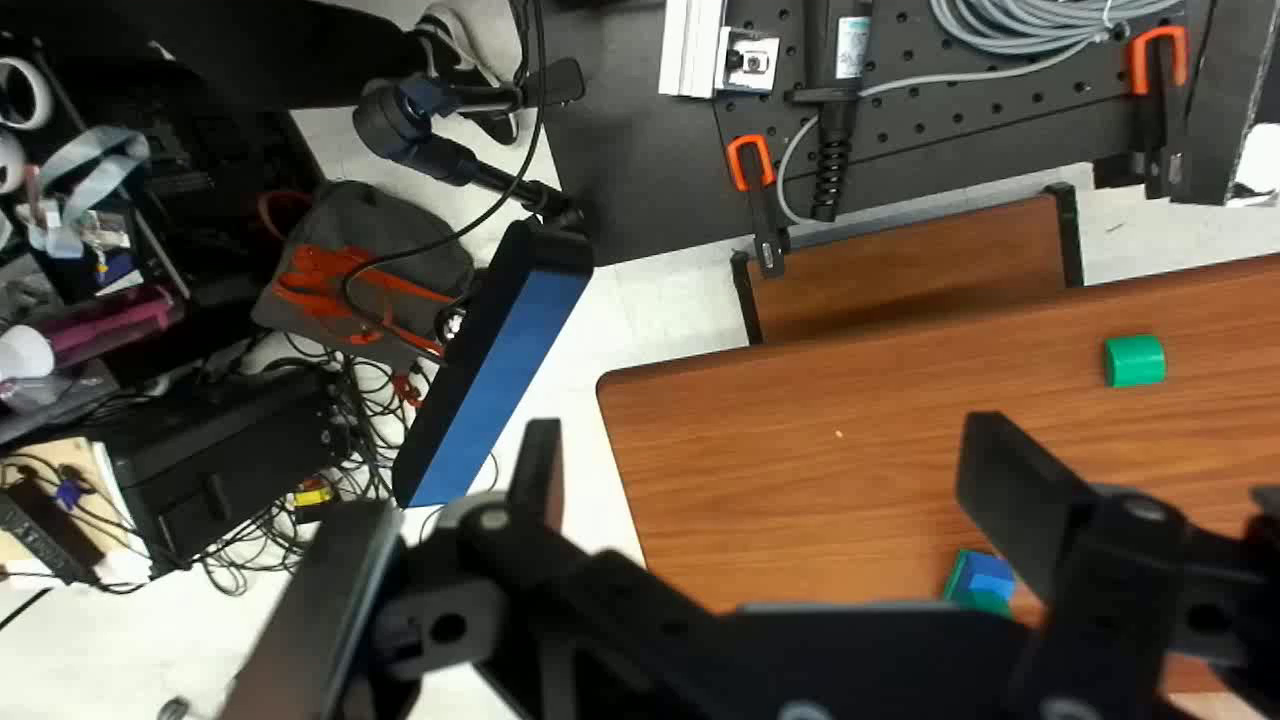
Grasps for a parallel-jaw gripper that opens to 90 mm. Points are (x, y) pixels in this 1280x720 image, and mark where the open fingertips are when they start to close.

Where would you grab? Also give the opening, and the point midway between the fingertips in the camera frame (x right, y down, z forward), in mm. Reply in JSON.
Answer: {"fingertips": [[1087, 365], [1174, 353]], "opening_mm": 53, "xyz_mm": [345, 0, 515]}

